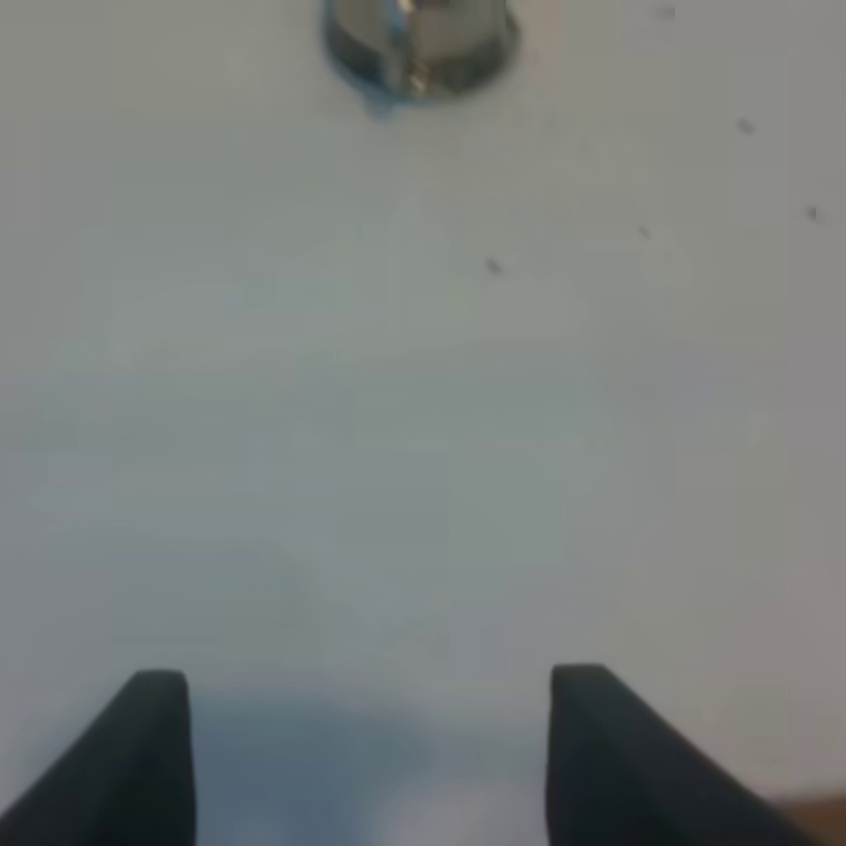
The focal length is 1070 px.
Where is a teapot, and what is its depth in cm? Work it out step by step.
Pixel: (420, 41)
Edges: (328, 50), (512, 50)
Size in the image = 512 − 328 = 184 px
Actual size ≈ 8.8 cm
Depth = focal length × actual size ÷ size in the image = 1070 × 8.8 ÷ 184 = 51.2 cm
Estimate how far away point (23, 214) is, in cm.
47.5
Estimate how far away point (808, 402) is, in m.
0.431
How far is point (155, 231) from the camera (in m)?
0.467
